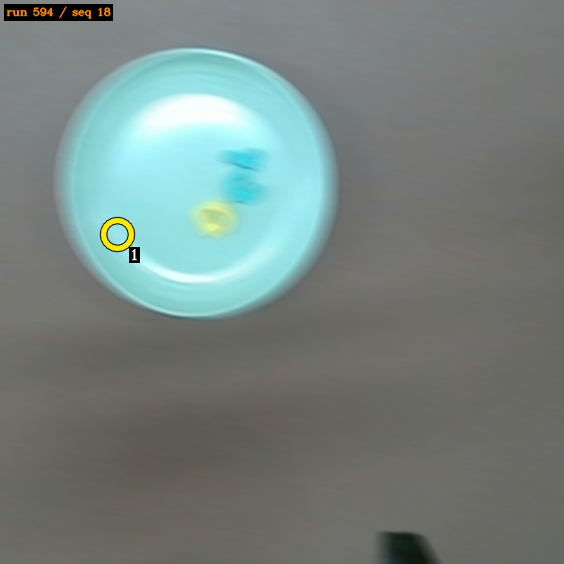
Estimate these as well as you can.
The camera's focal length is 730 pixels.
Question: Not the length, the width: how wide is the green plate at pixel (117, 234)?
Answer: 19.8 cm.

